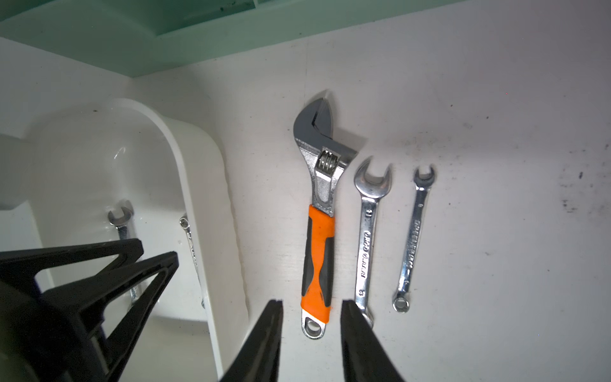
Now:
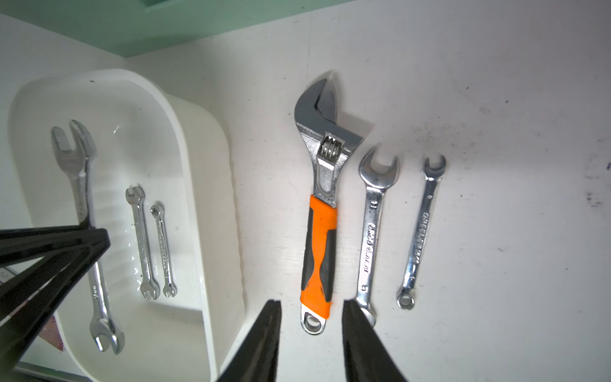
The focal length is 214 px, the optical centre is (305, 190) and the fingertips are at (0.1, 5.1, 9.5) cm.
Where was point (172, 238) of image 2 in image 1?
[176, 251]
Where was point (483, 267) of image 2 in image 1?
[472, 270]
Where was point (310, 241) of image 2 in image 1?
[309, 249]
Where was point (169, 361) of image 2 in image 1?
[176, 371]
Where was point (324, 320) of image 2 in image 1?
[323, 325]
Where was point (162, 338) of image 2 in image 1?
[167, 350]
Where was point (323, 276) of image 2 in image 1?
[323, 281]
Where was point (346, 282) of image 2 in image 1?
[344, 287]
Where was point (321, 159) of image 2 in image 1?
[319, 171]
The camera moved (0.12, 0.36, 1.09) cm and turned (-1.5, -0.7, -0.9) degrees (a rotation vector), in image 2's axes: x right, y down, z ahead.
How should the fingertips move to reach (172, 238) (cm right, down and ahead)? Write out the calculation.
Match in image 1: (176, 251)
Lens distortion: small
With the camera's turn undone = (176, 251) rotated by (1.5, 0.7, 0.9) degrees = (180, 243)
Disparity in x = 180 − 172 = 8 px, too small to triangulate
Depth ≈ 22.1 cm
Right of the camera ≈ -13.8 cm
Down from the camera ≈ 4.6 cm
From the fingertips = (right, down, depth) − fingertips = (-13.8, 4.6, 22.1) − (0.1, 5.1, 9.5) = (-13.9, -0.5, 12.6) cm
Between the fingers? no
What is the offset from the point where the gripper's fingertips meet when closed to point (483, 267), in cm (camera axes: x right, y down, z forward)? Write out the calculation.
Match in image 1: (472, 270)
Lens distortion: small
With the camera's turn undone = (472, 270) rotated by (1.5, 0.7, 0.9) degrees = (473, 267)
Disparity in x = 473 − 483 = -10 px
Pixels from centre = 473 − 305 = 168 px
Depth = (focal length × move right − pixels from centre × move ahead) / disparity = (214 × 0.12 − 168 × 1.09) / (-10) = (25.68 − 183.12) / (-10) = -157.44 / (-10) = 15.7 cm
Right of the camera ≈ 13.0 cm
Down from the camera ≈ 5.3 cm
From the fingertips = (right, down, depth) − fingertips = (13.0, 5.3, 15.7) − (0.1, 5.1, 9.5) = (12.9, 0.2, 6.2) cm
Between the fingers? no
